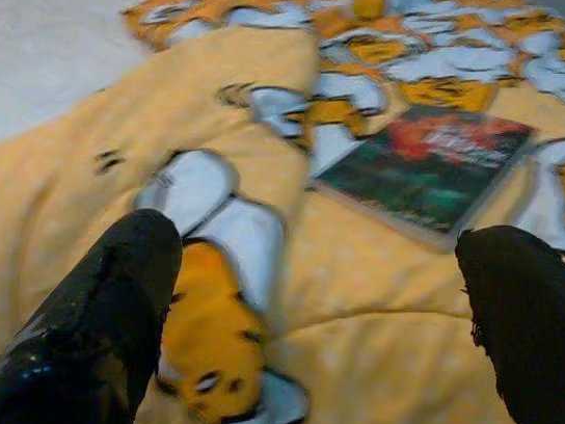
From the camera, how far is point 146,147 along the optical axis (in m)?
0.398

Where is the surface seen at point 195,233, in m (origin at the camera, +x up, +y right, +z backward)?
(-0.017, -0.068, -0.334)

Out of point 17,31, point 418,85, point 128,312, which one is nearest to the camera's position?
point 128,312

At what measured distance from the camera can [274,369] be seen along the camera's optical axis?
0.314m

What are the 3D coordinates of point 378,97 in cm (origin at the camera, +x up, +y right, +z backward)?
(14.4, 12.1, -53.0)

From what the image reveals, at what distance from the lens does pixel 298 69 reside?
19.21 inches

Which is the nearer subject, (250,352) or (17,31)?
(250,352)

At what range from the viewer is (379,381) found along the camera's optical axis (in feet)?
1.000

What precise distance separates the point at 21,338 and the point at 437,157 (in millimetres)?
406

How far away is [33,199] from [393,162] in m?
0.329

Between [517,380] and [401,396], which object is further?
[401,396]

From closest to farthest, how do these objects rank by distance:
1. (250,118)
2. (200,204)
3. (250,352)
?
(250,352)
(200,204)
(250,118)

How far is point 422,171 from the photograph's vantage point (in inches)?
15.66

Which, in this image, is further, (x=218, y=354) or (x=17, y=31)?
(x=17, y=31)

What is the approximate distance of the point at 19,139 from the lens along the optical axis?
0.452 metres

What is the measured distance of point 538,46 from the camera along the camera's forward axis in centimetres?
66.7

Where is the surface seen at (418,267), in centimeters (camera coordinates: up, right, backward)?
(-4.3, 10.5, -32.8)

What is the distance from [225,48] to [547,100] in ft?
1.322

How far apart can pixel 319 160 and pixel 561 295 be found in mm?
367

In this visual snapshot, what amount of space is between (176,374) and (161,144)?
204 millimetres

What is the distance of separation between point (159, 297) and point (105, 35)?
847 millimetres

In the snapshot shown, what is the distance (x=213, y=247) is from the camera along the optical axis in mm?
323

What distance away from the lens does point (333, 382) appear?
30.9cm
